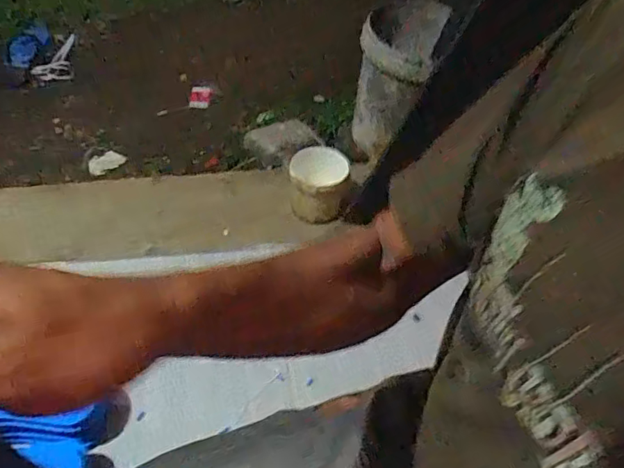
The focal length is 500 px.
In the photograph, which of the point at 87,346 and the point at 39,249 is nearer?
the point at 87,346

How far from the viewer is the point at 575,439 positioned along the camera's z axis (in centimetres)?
21.5

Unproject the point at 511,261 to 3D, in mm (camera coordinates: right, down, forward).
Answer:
(100, 14, 251)

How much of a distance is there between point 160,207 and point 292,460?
0.80 meters

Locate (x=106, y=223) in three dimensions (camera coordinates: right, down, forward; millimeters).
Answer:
(-445, -22, 1084)

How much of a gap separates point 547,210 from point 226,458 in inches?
13.89

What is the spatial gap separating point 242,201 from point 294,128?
365 mm

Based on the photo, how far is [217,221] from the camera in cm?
120.5

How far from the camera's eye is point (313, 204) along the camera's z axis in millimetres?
1022

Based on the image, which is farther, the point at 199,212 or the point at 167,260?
the point at 199,212

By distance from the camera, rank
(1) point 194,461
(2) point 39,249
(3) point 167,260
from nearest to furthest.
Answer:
(1) point 194,461 < (3) point 167,260 < (2) point 39,249

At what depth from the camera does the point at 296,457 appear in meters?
0.46

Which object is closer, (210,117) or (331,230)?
(331,230)

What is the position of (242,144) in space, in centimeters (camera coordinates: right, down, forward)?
(-20.5, -26.4, 146.4)

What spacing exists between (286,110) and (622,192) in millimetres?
1389

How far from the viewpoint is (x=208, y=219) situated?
1.20 m

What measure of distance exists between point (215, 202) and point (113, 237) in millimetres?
244

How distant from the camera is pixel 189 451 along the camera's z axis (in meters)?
0.44

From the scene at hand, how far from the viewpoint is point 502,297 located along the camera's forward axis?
25.5cm

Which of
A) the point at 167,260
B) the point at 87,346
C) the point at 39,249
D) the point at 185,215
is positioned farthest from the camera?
the point at 185,215

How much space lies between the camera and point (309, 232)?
1.13 metres

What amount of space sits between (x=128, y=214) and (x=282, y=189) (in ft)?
1.23

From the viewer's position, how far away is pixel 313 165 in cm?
104.7
